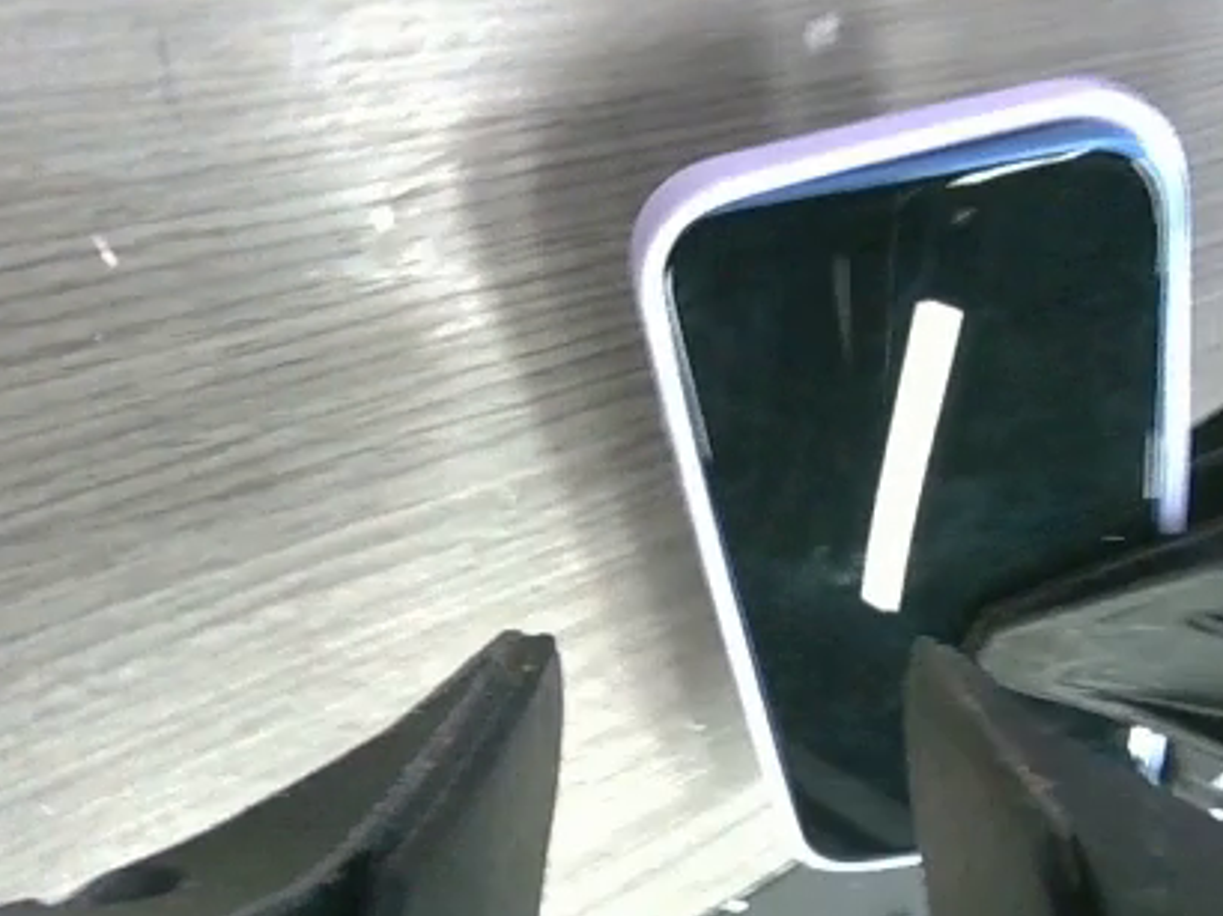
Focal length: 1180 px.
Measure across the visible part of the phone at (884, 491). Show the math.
Actual size ~ 7.6 cm
Endpoints: (695, 536), (1189, 421)
Size in the image = sqrt((1189 - 695)**2 + (536 - 421)**2) = 507 px
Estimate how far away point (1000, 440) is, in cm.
17.4
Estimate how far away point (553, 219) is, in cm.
17.5
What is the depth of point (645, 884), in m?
0.254
